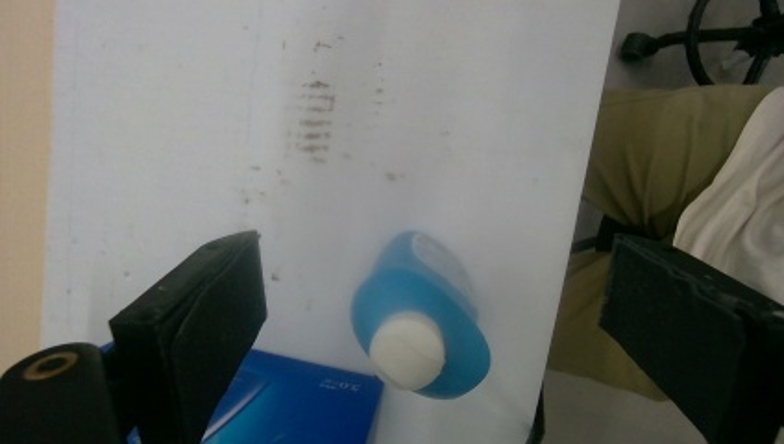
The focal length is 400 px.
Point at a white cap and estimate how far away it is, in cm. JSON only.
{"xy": [407, 345], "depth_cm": 16.9}
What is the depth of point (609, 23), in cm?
32.6
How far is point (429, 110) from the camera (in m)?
0.348
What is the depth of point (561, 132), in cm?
33.8
